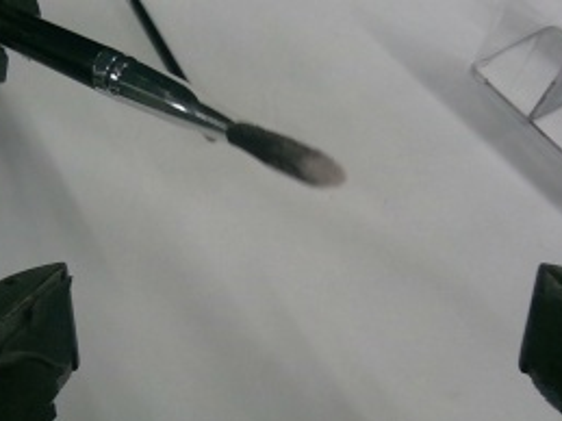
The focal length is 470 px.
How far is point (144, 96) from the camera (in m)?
0.125
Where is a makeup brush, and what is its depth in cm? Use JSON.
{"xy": [72, 55], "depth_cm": 12.7}
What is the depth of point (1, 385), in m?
0.065
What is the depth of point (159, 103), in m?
0.126
